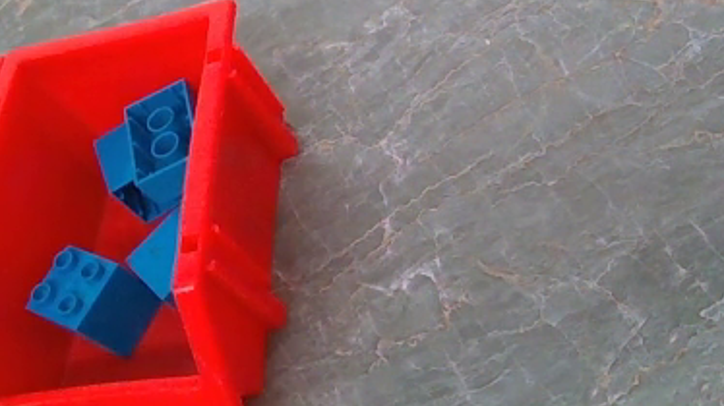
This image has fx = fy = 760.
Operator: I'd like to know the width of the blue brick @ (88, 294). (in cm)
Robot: 3.2
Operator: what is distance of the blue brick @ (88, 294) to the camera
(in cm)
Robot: 31.5
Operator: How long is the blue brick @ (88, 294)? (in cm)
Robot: 4.7
